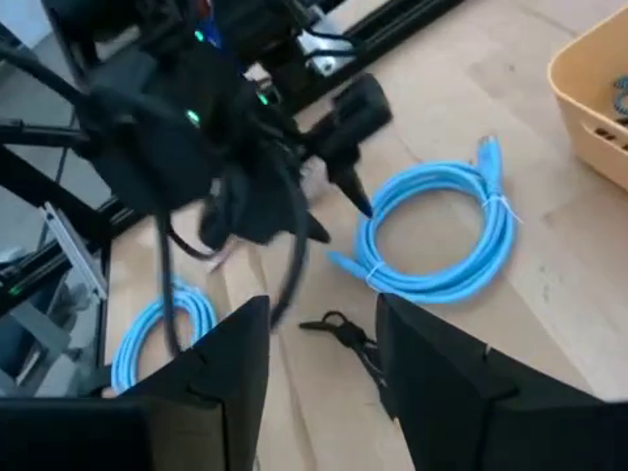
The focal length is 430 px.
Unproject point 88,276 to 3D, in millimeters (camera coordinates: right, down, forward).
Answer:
(-309, 56, 552)

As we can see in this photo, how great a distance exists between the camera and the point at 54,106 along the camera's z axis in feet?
12.548

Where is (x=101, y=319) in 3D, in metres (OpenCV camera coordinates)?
(-0.280, 0.111, 0.532)

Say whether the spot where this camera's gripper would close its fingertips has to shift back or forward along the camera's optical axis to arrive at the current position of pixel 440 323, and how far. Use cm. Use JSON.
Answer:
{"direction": "back", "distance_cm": 2.3}

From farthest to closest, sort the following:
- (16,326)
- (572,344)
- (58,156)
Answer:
(58,156)
(16,326)
(572,344)

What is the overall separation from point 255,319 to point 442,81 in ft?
1.483

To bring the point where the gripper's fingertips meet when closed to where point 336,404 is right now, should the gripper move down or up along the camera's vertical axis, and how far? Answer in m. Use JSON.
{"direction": "down", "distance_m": 0.113}

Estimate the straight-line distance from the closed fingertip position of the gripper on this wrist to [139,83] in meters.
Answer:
0.151

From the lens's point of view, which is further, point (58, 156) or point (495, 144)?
point (58, 156)

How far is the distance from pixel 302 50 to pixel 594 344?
1.458 feet

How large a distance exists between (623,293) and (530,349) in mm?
67

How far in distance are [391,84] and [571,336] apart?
339 mm

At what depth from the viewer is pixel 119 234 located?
0.623 metres

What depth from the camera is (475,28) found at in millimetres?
491

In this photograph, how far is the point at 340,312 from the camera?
1.205 feet

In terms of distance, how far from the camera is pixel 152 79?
0.201 m

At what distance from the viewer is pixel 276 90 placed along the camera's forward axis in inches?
22.07

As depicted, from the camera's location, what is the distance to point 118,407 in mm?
33

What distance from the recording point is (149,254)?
0.559 m

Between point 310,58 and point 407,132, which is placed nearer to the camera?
point 407,132

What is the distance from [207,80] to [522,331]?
26.2cm

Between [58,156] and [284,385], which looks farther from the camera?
[58,156]

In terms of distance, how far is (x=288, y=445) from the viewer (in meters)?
0.330

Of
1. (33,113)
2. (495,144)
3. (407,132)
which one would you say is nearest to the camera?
(495,144)

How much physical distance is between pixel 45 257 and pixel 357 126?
0.624 metres

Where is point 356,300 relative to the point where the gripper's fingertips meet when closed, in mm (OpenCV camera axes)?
(34, 37, 263)

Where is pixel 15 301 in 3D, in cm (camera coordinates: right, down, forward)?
(-49.7, 11.0, 65.8)
